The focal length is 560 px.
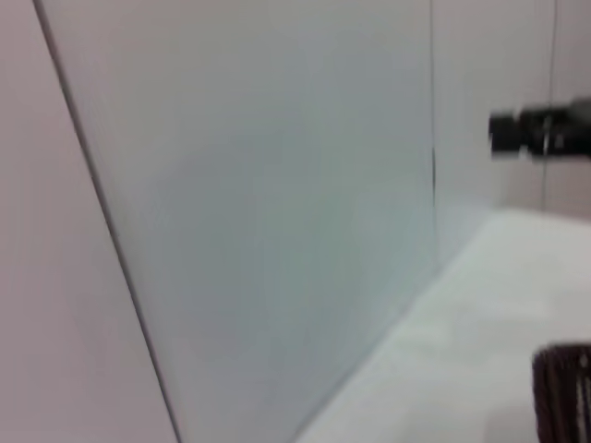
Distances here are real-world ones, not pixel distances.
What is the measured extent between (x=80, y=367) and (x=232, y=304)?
12.5cm

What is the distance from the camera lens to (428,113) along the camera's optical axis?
61.5 cm

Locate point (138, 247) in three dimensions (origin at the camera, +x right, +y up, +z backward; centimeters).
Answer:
(-9.3, -1.5, -34.8)

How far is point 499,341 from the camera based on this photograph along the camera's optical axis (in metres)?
0.651

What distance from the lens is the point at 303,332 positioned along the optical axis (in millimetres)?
518

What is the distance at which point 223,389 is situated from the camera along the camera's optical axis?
44.3cm

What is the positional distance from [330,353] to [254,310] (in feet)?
0.488

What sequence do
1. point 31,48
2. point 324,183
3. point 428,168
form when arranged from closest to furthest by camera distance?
point 31,48, point 324,183, point 428,168

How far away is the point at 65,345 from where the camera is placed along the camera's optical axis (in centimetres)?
32.4

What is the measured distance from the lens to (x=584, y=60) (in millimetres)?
1007

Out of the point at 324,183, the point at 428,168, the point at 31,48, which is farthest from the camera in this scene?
the point at 428,168

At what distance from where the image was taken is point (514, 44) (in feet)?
2.499

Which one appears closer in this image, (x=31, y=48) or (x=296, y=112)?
(x=31, y=48)

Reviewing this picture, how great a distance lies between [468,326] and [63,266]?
1.675 ft

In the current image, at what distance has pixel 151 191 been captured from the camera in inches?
13.57

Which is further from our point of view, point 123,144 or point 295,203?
point 295,203

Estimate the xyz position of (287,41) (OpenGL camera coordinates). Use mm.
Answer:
(-1, 132, -408)

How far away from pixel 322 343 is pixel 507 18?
1.579 ft

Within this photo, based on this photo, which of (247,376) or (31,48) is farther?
(247,376)

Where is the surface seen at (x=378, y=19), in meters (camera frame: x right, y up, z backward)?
(0.077, 0.178, -0.494)

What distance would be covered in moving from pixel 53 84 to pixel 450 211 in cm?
55.7

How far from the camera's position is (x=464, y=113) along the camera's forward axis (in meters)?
0.693

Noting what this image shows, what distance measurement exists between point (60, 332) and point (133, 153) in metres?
0.109
